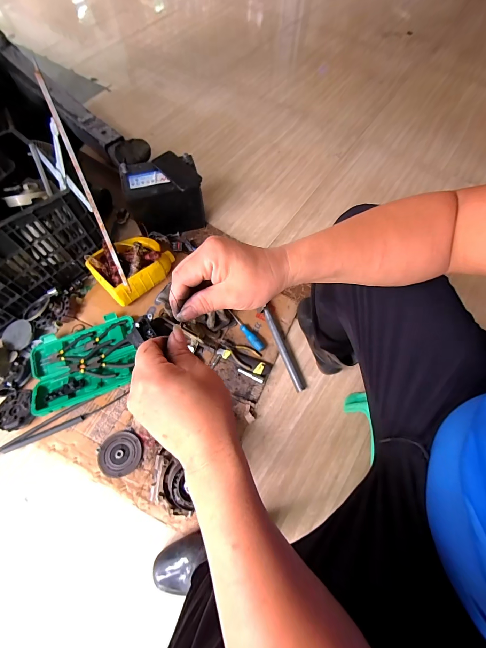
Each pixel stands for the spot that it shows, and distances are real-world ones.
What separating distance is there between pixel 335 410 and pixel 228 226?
0.732 meters

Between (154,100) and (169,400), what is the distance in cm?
163.6

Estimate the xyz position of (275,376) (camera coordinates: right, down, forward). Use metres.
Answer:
(0.094, 0.153, 0.799)

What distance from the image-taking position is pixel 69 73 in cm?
129.6

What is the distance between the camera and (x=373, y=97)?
141.3 centimetres

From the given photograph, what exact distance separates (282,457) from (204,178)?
1.043 m

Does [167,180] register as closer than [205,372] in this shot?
No

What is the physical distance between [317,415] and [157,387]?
2.113 ft

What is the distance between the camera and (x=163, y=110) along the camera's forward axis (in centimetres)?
127.9

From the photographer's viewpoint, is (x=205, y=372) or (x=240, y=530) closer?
(x=240, y=530)

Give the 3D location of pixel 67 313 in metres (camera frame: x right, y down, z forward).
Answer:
(-0.527, -0.032, 0.819)

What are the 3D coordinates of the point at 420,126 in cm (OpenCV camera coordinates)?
(87.9, -97.7, 135.5)

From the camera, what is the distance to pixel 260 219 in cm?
104.0

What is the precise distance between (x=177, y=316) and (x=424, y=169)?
1.442 metres

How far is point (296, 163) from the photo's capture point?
46.48 inches

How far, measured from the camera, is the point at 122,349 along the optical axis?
0.793 metres

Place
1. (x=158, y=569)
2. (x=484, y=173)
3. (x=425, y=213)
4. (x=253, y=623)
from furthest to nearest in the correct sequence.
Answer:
(x=484, y=173), (x=158, y=569), (x=425, y=213), (x=253, y=623)

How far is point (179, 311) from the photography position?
269 millimetres

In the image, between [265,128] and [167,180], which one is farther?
[265,128]

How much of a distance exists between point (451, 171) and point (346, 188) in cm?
53.0

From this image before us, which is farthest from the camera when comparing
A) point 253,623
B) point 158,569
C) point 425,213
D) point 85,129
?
point 85,129

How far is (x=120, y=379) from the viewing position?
0.749 meters

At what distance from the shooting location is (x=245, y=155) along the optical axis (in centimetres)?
118.4
